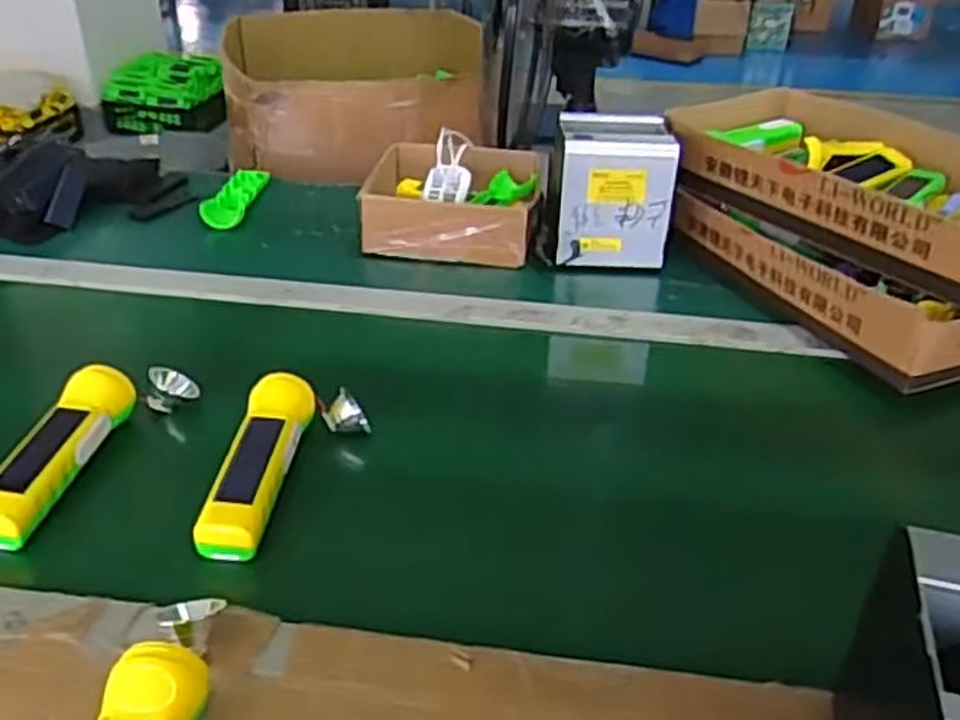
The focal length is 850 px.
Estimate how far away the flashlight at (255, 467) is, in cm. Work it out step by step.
Edge pixels: (293, 373), (215, 560)
Real size ≈ 15.3 cm
Apparent size = sqrt((293 - 215)^2 + (560 - 373)^2) = 203 px
Depth = focal length * real size / apparent size = 850 * 15.3 / 203 = 64.1 cm
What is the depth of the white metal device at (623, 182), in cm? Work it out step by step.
Edge pixels: (614, 114), (614, 268)
Real size ≈ 17.6 cm
Apparent size = 268 - 114 = 154 px
Depth = focal length * real size / apparent size = 850 * 17.6 / 154 = 97.1 cm
